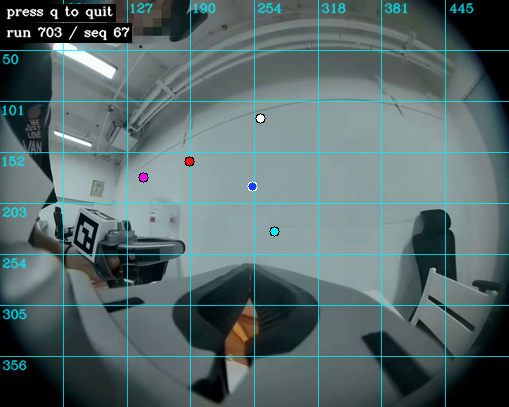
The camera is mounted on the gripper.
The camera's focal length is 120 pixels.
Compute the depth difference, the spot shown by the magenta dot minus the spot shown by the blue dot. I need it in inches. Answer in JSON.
{"answer_in": 29.6}
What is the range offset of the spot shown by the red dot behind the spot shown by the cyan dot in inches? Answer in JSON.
{"answer_in": 16.0}
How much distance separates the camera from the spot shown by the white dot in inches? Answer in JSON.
{"answer_in": 38.0}
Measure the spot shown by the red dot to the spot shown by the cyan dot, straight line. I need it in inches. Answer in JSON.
{"answer_in": 46.0}
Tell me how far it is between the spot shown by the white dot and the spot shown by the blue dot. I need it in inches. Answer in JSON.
{"answer_in": 26.0}
